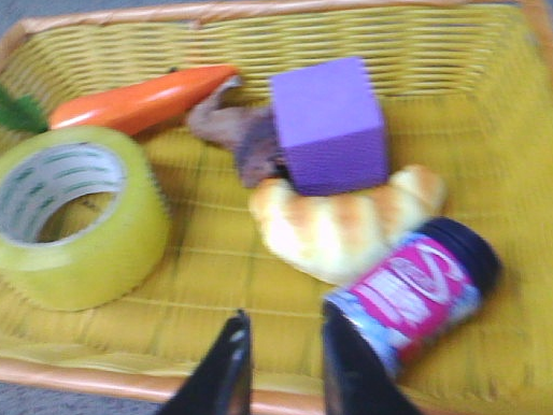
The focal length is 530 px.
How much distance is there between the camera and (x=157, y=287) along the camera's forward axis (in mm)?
328

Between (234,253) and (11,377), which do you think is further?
(234,253)

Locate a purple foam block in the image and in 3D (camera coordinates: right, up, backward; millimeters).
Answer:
(329, 125), at (31, 48, -304)

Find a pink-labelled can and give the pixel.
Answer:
[416, 291]

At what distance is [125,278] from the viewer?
317 millimetres

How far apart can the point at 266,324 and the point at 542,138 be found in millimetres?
183

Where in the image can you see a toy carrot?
(142, 97)

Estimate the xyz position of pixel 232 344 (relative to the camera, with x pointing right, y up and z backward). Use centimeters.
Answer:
(-0.8, -2.5, -9.7)

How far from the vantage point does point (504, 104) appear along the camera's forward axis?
336 mm

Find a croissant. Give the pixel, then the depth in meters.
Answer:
(346, 223), 0.283 meters

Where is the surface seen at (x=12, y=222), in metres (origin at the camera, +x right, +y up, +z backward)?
(-0.163, -0.009, -0.329)

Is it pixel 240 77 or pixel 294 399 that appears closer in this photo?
pixel 294 399

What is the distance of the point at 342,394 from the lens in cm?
8.4

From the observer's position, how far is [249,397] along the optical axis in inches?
3.99

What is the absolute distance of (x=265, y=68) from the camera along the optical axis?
396 millimetres

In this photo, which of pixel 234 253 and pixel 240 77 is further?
pixel 240 77

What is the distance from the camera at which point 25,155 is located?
0.345 metres

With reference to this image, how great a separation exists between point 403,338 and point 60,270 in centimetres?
18.5

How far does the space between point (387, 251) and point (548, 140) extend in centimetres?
10.5

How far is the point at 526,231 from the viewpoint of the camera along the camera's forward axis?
29.0 cm

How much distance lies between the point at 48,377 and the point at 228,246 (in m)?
0.137
